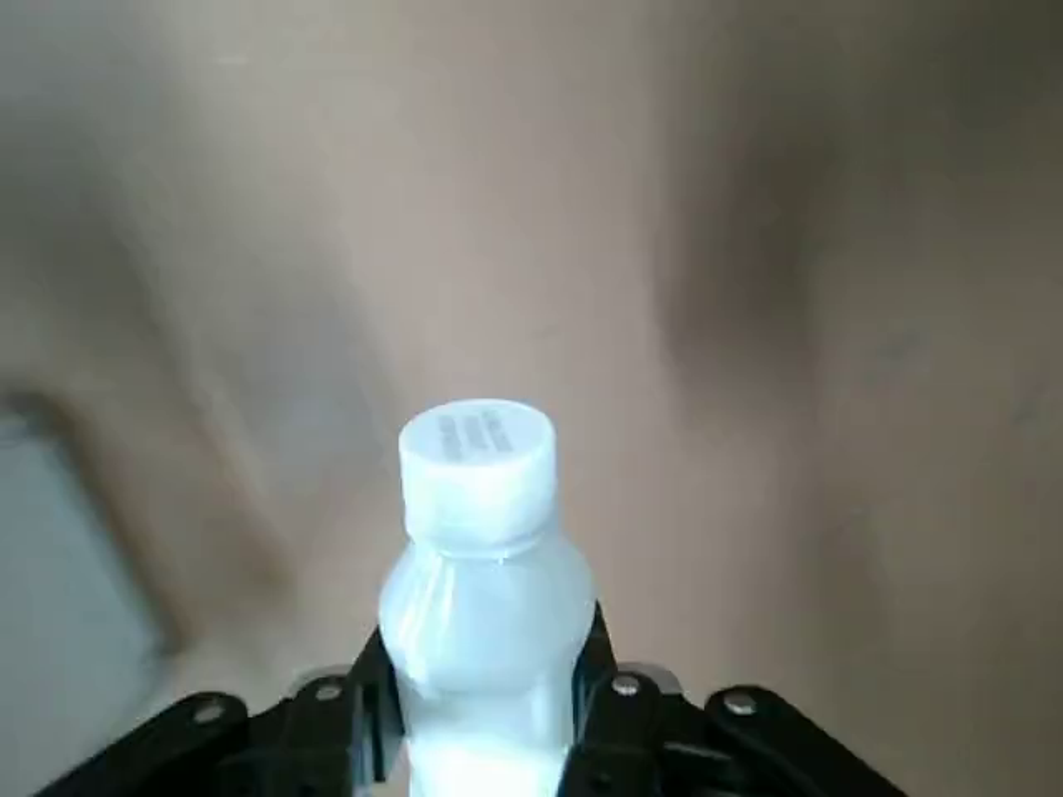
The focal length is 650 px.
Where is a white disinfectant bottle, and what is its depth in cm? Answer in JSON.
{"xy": [489, 593], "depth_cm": 11.3}
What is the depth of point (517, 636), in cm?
11.3
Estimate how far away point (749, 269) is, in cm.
22.3
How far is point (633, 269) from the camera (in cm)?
22.7
